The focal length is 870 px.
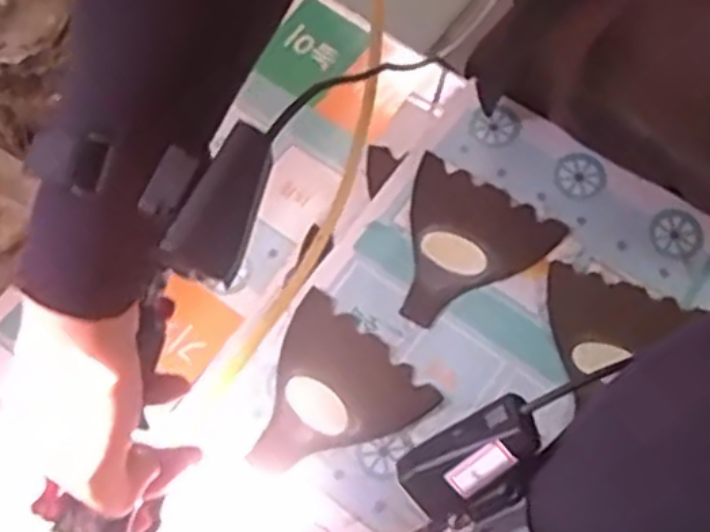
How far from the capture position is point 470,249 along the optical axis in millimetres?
651

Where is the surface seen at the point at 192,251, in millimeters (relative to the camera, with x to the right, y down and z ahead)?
(-69, -6, 372)

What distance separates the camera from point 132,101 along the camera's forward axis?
372 millimetres

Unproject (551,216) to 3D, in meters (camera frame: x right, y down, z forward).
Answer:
(0.150, -0.038, 0.660)

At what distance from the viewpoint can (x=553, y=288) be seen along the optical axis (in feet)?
2.09

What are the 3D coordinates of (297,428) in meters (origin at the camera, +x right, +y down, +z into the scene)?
(-0.040, 0.113, 0.611)

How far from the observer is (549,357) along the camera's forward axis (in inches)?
24.39

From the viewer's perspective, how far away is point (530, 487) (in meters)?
0.41

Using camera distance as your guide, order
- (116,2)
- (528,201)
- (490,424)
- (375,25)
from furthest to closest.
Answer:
(528,201) → (375,25) → (490,424) → (116,2)

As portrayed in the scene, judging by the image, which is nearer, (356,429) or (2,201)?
(356,429)

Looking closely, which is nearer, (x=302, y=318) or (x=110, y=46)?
(x=110, y=46)

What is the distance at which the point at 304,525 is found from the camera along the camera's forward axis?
1.936 feet

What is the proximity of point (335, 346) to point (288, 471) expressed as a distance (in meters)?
0.09

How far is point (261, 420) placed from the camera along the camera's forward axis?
61.1cm

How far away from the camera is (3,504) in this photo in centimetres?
59.9

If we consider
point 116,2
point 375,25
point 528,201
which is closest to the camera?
point 116,2

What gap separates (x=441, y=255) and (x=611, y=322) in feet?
0.44

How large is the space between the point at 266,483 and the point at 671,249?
1.130 feet

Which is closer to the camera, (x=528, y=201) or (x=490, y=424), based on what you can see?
(x=490, y=424)

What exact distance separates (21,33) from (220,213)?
0.32 metres

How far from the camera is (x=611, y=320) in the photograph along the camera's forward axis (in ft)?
2.07

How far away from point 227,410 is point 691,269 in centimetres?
35.6

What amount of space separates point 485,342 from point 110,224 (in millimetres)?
333
